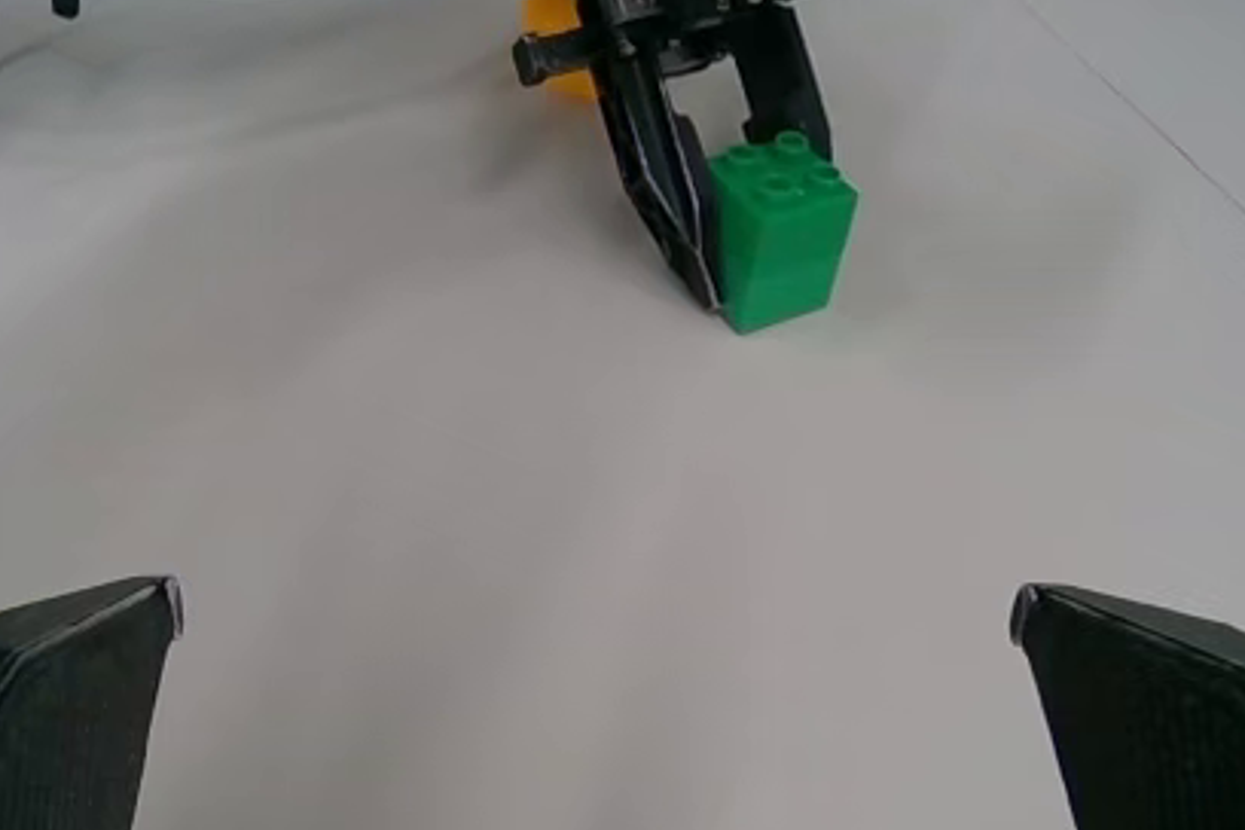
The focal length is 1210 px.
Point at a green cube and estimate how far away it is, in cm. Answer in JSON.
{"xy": [788, 202], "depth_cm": 30.2}
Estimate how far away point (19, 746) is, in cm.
7.0
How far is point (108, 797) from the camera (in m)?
0.09
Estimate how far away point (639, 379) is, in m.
0.32
